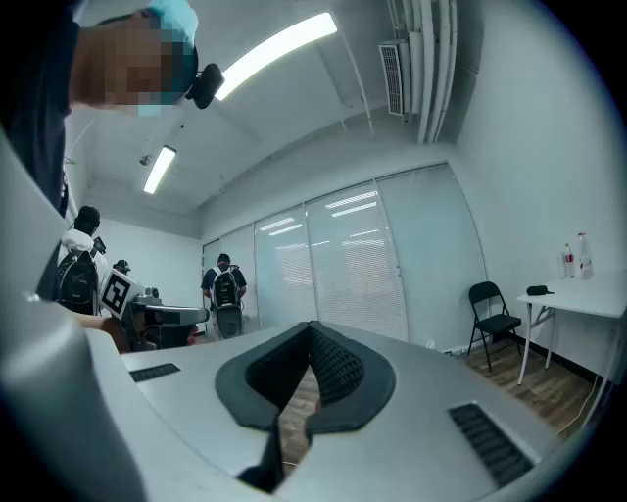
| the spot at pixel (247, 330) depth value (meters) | 2.45 |
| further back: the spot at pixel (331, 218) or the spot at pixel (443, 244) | spot at pixel (331, 218) |
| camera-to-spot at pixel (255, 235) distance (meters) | 2.71 |
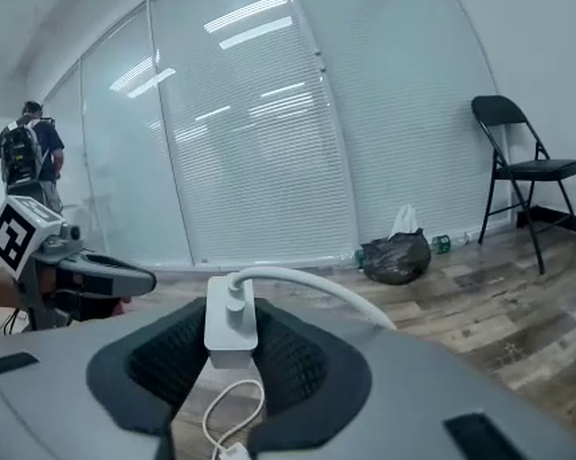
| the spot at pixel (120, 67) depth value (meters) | 1.02 |
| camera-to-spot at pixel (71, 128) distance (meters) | 1.23 |
